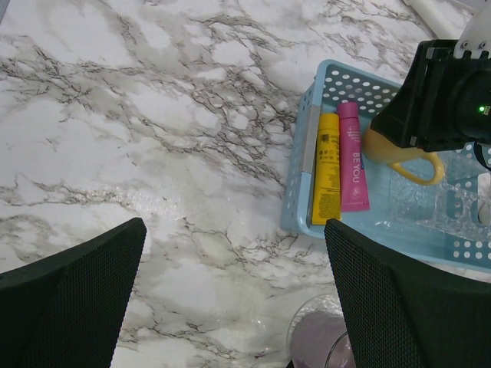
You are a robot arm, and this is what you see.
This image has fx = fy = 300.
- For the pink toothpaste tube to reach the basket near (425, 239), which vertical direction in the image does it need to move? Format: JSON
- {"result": "down"}
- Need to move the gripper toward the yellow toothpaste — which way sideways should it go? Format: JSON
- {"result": "right"}
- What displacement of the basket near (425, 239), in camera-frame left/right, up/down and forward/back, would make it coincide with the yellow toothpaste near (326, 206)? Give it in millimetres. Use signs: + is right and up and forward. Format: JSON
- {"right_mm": -163, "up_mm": 53, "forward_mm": -52}
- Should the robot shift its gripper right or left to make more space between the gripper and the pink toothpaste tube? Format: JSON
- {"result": "left"}
